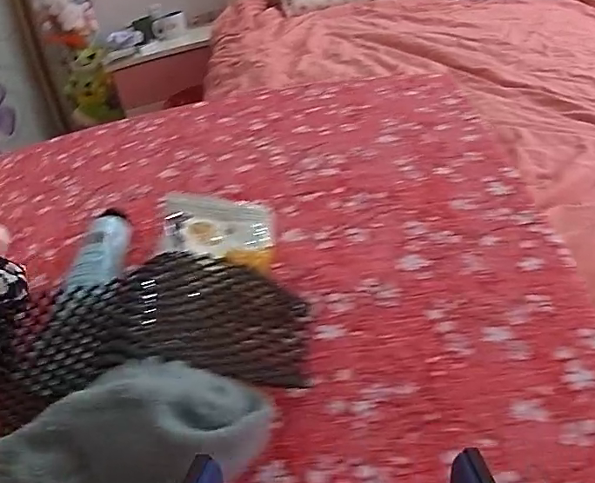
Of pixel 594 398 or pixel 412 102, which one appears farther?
pixel 412 102

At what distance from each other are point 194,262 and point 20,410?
97mm

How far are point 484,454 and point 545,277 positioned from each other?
9.5 centimetres

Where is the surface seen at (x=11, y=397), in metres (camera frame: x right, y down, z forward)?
(-0.122, 0.060, 0.197)

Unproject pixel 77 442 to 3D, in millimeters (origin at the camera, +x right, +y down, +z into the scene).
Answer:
(-67, 57, 143)

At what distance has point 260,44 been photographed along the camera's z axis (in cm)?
150.6

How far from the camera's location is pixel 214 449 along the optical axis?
141 mm

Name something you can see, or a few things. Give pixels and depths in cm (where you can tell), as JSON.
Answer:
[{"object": "black mesh sheet", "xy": [185, 329]}, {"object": "light blue tube", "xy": [98, 255], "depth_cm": 25.3}, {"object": "grey sock", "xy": [133, 443], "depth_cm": 14.0}, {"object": "clear snack packet", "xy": [216, 225]}, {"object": "red flowered bed cover", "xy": [385, 303], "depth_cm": 22.0}]

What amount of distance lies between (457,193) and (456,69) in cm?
104.0

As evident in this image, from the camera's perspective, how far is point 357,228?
0.266m

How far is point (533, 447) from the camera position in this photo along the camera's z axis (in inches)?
6.05

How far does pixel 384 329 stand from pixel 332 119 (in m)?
0.214

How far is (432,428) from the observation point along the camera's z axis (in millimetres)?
168

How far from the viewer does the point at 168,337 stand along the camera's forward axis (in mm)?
188

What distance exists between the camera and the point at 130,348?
18.2cm

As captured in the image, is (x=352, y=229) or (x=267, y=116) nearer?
(x=352, y=229)

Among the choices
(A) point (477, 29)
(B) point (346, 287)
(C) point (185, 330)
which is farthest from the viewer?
(A) point (477, 29)

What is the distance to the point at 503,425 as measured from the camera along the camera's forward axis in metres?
0.164
